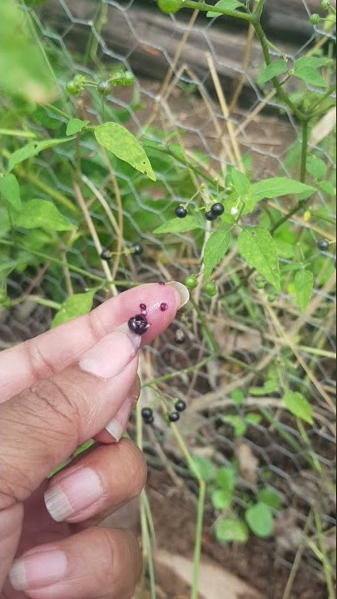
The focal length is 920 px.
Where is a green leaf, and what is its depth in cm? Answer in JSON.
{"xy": [32, 150], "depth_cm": 46.9}
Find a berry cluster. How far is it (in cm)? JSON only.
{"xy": [208, 215], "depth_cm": 45.1}
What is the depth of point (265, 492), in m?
0.627
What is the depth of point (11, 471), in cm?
37.1
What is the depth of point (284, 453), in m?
0.643
